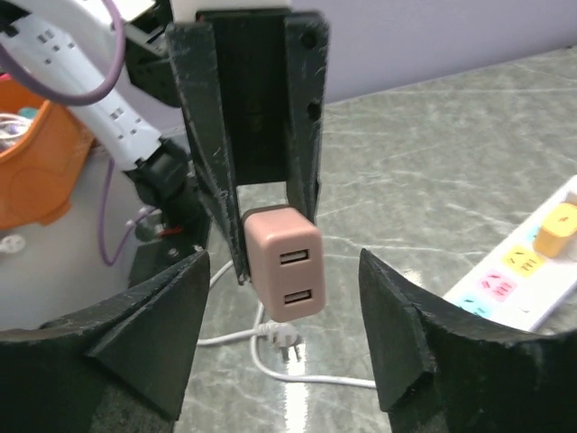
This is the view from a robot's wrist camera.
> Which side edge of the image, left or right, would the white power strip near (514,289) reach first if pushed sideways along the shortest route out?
right
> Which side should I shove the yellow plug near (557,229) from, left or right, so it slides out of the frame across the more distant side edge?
right
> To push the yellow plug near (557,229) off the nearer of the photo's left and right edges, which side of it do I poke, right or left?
left
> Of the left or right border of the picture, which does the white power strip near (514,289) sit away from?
left
